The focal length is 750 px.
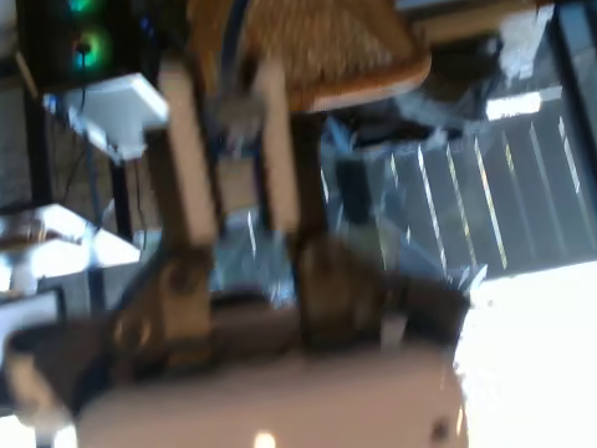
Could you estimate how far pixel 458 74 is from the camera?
6.696 ft

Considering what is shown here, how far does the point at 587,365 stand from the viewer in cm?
293.4

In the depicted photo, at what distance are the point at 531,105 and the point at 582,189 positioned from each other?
1.249ft

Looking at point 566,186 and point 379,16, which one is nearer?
point 379,16

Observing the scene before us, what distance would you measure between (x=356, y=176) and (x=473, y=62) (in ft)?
2.667

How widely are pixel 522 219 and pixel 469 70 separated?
3.441 ft

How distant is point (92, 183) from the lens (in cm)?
209.8

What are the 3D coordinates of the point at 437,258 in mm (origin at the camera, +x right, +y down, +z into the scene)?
(534, 132, 2915)

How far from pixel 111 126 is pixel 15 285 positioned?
54.2 centimetres

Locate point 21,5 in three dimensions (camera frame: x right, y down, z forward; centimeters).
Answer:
(-62.6, -49.3, 173.5)

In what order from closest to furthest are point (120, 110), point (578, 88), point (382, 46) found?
point (382, 46)
point (120, 110)
point (578, 88)

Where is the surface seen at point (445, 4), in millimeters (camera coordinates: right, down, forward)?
(397, -591, 2059)

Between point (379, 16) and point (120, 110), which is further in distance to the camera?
point (120, 110)

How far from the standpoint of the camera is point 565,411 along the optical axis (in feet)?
9.628

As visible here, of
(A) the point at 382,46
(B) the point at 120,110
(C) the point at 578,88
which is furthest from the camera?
(C) the point at 578,88

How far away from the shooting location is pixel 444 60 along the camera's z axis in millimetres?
2053

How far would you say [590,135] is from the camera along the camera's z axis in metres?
2.663

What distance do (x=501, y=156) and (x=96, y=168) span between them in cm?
157.1

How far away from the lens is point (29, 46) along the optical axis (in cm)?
170.0

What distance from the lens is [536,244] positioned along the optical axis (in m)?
2.934

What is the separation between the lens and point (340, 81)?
4.734 ft

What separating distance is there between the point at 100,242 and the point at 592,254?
1.883 metres

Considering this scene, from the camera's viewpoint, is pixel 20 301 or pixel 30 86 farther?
pixel 20 301
